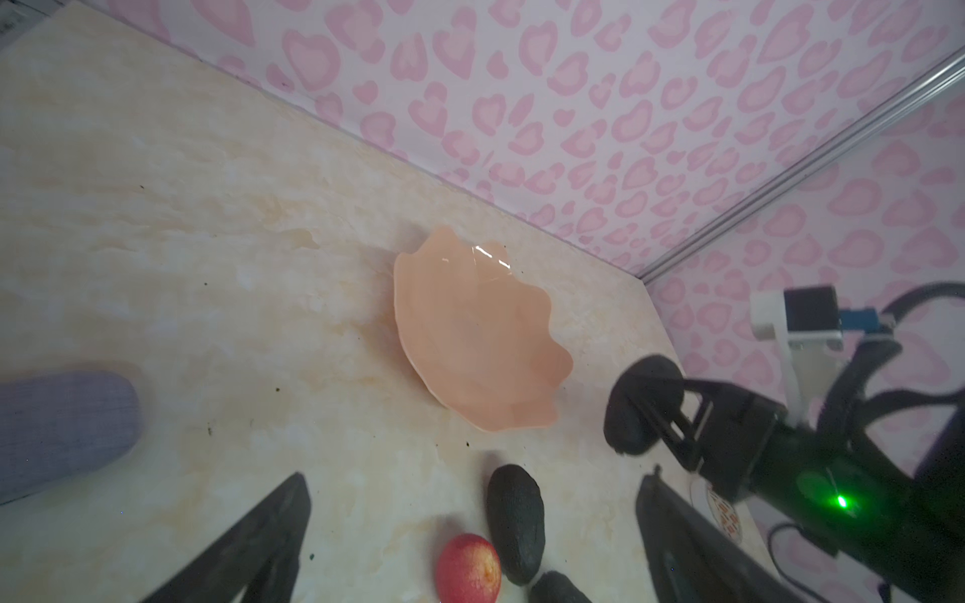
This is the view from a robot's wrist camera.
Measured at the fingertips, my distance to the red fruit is 22.4 cm.
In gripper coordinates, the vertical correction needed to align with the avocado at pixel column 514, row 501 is 21.1 cm down.
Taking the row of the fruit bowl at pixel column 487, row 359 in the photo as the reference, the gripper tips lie below it.
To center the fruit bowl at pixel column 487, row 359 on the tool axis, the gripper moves 2.6 cm right and 17.2 cm down.
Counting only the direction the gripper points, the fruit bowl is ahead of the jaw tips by 30.0 cm.
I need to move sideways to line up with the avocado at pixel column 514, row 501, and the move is 4.3 cm right.
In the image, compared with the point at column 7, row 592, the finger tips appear higher.
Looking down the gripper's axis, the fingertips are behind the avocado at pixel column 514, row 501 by 14.3 cm.
